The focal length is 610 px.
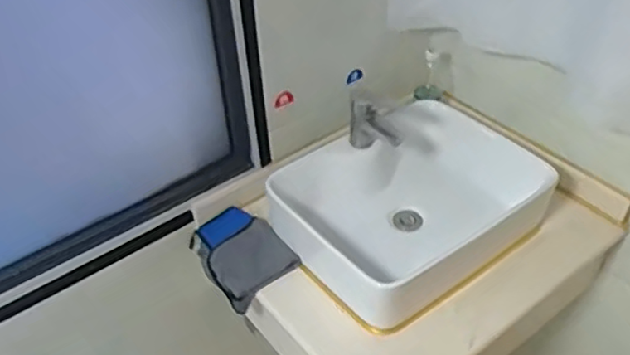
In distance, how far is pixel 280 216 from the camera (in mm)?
1310

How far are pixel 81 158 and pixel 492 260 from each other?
3.034ft

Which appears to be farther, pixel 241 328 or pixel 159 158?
pixel 241 328

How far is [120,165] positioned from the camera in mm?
1380

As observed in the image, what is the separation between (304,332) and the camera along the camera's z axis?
1151 millimetres

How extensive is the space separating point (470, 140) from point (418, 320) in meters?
0.48

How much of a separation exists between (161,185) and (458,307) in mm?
703

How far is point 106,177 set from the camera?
4.486ft

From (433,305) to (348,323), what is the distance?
6.47 inches

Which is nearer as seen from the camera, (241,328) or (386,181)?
(386,181)

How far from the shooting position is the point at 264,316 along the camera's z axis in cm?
128.4

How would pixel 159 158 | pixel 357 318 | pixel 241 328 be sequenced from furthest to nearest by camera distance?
1. pixel 241 328
2. pixel 159 158
3. pixel 357 318

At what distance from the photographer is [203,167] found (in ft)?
4.67

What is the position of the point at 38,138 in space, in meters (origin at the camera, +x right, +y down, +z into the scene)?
(-0.624, -0.087, 1.374)

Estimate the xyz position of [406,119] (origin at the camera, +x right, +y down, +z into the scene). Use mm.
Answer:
(223, -142, 1481)

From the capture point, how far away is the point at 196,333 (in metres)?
2.00

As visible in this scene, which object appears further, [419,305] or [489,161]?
[489,161]

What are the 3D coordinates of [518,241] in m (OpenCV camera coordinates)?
(0.438, 0.138, 1.310)

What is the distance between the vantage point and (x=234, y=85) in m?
1.38

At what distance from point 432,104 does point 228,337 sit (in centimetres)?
103.4

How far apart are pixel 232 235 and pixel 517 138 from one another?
69.1 cm

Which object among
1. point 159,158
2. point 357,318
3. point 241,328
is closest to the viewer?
point 357,318

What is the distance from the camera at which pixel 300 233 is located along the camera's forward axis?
1276 mm
